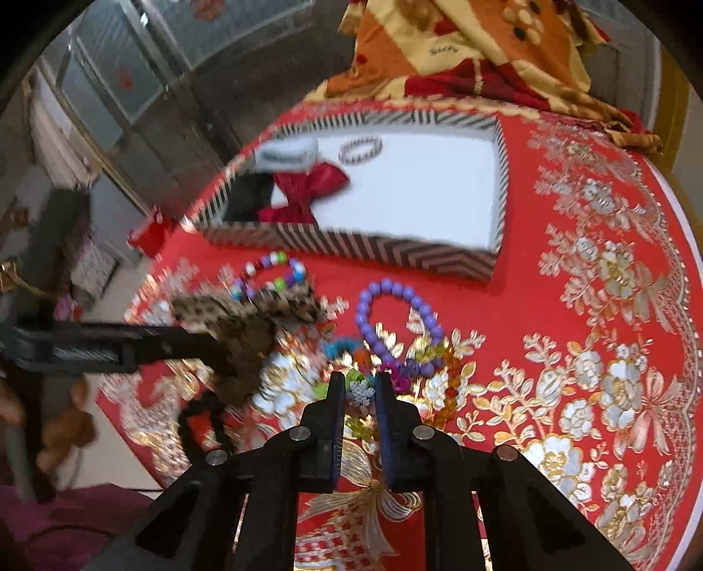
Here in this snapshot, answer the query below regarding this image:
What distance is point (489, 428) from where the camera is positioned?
0.141 metres

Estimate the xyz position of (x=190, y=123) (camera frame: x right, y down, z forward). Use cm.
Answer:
(-74.1, -85.0, 82.8)

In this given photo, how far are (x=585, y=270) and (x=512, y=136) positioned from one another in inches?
9.16

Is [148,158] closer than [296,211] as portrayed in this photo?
No

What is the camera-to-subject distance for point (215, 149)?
98.8 cm

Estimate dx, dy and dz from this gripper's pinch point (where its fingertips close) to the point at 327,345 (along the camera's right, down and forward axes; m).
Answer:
(-0.020, -0.012, 0.063)

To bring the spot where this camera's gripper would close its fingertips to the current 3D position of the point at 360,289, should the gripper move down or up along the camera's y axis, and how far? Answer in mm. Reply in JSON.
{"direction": "up", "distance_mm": 54}

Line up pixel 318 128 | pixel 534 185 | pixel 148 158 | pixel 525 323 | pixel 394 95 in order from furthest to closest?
1. pixel 148 158
2. pixel 394 95
3. pixel 318 128
4. pixel 534 185
5. pixel 525 323

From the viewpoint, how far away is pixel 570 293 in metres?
0.161

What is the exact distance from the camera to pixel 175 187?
1440 mm

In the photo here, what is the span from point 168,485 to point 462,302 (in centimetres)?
30.1

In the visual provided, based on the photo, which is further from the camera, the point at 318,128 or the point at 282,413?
the point at 318,128

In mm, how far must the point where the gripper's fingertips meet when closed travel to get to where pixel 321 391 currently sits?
56

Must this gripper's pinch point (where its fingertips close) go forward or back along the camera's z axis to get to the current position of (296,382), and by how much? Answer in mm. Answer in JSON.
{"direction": "forward", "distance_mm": 60}

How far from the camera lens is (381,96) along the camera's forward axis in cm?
39.5

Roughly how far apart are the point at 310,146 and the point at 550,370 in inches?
13.87

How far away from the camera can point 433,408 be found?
157 mm

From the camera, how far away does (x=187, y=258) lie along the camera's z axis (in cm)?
30.8

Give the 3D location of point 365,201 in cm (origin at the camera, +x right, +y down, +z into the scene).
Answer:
(1.1, -11.0, 25.5)

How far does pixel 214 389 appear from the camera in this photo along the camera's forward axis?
188 millimetres

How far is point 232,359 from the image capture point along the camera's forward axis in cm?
19.0

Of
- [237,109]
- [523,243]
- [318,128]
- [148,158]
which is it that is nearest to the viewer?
[523,243]

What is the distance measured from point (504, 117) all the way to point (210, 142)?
121.7cm

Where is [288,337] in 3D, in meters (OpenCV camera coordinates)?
(-0.052, 0.020, 0.208)

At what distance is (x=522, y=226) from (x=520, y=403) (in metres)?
0.153

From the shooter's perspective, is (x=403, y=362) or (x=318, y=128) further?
(x=318, y=128)

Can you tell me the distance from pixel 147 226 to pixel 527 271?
2593 mm
